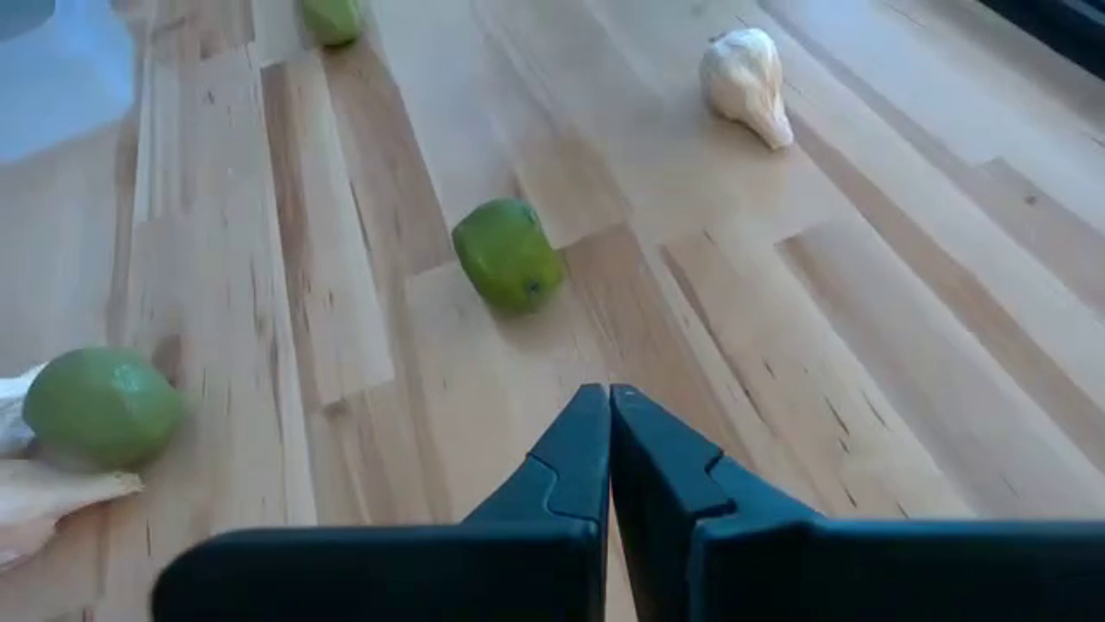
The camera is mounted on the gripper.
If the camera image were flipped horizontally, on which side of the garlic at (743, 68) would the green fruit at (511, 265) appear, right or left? Right
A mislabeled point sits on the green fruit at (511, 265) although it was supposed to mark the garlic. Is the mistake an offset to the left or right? Left
